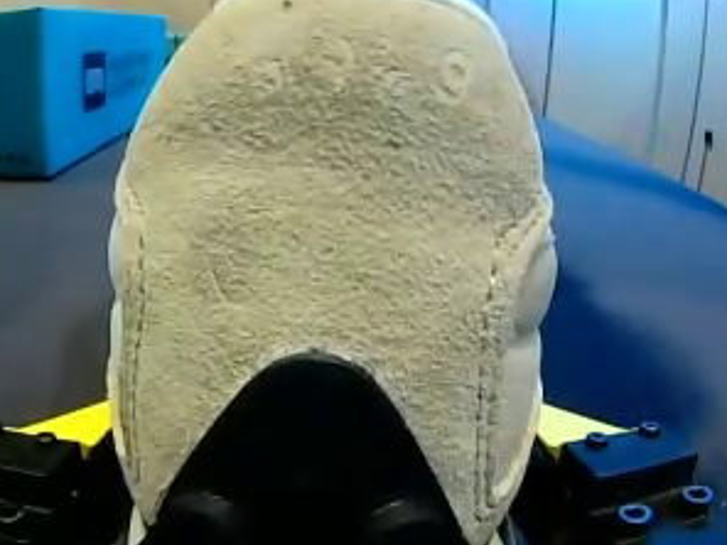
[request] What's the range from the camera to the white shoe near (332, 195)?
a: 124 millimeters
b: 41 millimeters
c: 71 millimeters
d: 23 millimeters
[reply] c
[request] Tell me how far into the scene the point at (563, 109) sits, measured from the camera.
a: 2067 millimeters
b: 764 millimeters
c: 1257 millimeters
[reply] a
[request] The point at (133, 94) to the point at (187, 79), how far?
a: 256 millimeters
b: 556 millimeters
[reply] b
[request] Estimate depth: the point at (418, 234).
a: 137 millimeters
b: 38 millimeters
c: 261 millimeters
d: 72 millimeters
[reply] d
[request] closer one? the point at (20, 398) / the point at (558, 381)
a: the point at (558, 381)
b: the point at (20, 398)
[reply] b
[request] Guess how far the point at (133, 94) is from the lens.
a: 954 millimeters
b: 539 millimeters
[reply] b
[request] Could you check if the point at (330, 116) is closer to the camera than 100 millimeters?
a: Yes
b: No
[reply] a
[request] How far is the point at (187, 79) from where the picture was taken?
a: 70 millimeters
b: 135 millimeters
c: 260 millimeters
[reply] a
